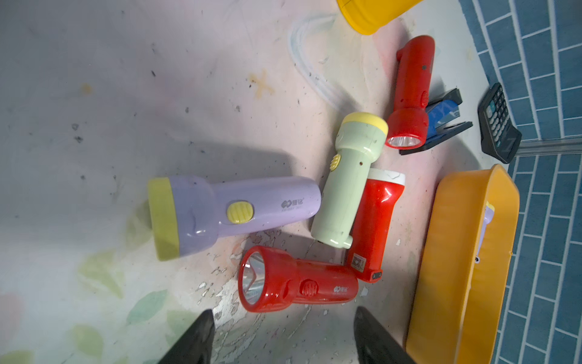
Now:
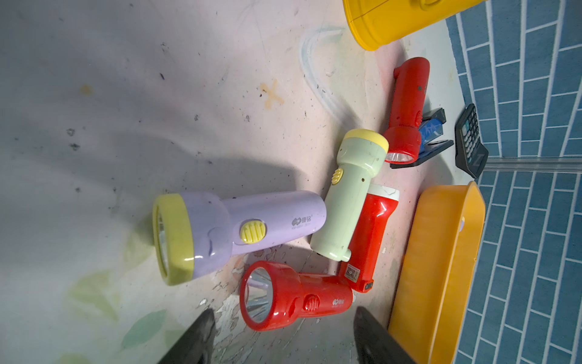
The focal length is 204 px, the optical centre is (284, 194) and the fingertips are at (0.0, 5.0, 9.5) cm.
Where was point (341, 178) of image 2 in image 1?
[338, 163]
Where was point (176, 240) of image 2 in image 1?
[159, 215]
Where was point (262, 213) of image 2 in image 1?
[250, 194]
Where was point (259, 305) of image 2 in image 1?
[255, 288]
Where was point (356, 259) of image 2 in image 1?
[362, 248]
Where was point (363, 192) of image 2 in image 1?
[362, 176]
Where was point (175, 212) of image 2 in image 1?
[160, 192]
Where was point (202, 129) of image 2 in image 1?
[194, 120]
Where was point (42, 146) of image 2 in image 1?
[51, 139]
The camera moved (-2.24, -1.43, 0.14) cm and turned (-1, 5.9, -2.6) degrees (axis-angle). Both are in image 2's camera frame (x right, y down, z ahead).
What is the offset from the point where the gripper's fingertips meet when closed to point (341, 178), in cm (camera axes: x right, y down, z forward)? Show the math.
In image 1: (338, 163)
Lens distortion: small
With the camera's turn undone = (338, 163) rotated by (1, -5.9, 2.6) degrees = (318, 162)
Shift in x = 318 - 341 = -23 px
Pixels from centre = 318 - 284 = 34 px
Depth = (focal length * move right - pixels from centre * move ahead) / shift = (204 * (-2.24) - 34 * 0.14) / (-23) = (-456.96 - 4.76) / (-23) = -461.72 / (-23) = 20.1 cm
Right of the camera = (x - centre x) * depth / focal length = (341 - 284) * 20.1 / 204 = 5.6 cm
Down from the camera = (y - centre y) * depth / focal length = (178 - 194) * 20.1 / 204 = -1.6 cm
Offset = (right, down, depth) - fingertips = (5.6, -1.6, 20.1) - (0.0, 5.0, 9.5) = (5.6, -6.6, 10.6) cm
Between the fingers? no
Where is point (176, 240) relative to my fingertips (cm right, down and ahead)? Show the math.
In image 1: (159, 215)
Lens distortion: small
With the camera's turn undone = (159, 215) rotated by (1, -5.9, 2.6) degrees = (127, 206)
Shift in x = 127 - 176 = -49 px
Pixels from centre = 127 - 284 = -157 px
Depth = (focal length * move right - pixels from centre * move ahead) / shift = (204 * (-2.24) - (-157) * 0.14) / (-49) = (-456.96 - (-21.98)) / (-49) = -434.98 / (-49) = 8.9 cm
Right of the camera: about -4.7 cm
Down from the camera: about 1.8 cm
Offset = (right, down, depth) - fingertips = (-4.7, 1.8, 8.9) - (0.0, 5.0, 9.5) = (-4.7, -3.2, -0.6) cm
Between the fingers? no
